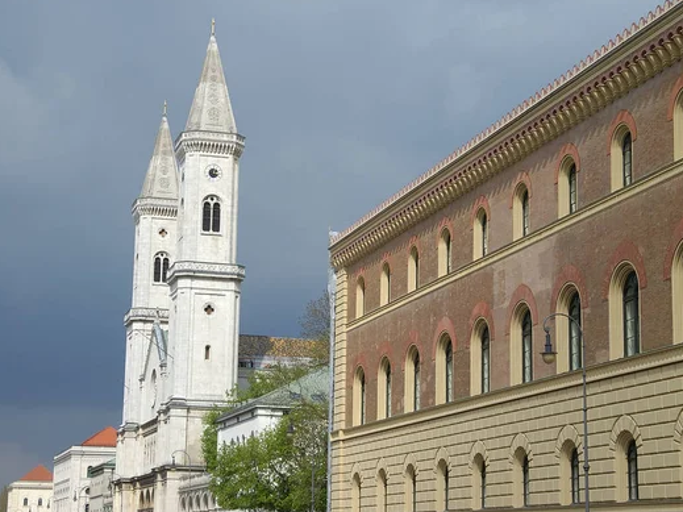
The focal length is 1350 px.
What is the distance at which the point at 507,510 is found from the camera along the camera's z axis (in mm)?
38136

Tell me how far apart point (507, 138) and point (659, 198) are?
28.9 feet

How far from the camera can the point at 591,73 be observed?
1370 inches

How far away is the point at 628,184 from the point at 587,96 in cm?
322

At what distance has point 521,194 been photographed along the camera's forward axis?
3951 cm

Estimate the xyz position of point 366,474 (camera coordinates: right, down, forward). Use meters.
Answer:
(0.93, 8.08, 50.10)

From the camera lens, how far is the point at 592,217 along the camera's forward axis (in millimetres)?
34672

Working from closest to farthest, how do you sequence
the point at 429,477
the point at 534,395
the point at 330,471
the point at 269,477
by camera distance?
the point at 534,395 < the point at 429,477 < the point at 330,471 < the point at 269,477

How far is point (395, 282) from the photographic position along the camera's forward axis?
161 ft

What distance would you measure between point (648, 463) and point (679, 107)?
822 cm

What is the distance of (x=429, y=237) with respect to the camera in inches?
1814

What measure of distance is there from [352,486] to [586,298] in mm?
19423

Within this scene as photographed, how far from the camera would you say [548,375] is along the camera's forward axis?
120 feet

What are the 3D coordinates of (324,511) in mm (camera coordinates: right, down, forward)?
(-858, 12808, 67936)

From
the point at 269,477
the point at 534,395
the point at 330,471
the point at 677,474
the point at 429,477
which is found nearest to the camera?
the point at 677,474

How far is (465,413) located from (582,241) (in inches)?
344

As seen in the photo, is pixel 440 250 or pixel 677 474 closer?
pixel 677 474

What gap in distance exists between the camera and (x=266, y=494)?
7068 cm

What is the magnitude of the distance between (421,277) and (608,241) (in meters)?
13.4

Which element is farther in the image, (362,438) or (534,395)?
(362,438)

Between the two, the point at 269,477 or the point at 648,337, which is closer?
the point at 648,337

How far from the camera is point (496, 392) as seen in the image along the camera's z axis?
39.4 m

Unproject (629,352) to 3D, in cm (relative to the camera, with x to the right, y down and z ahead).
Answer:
(695, 232, 3267)
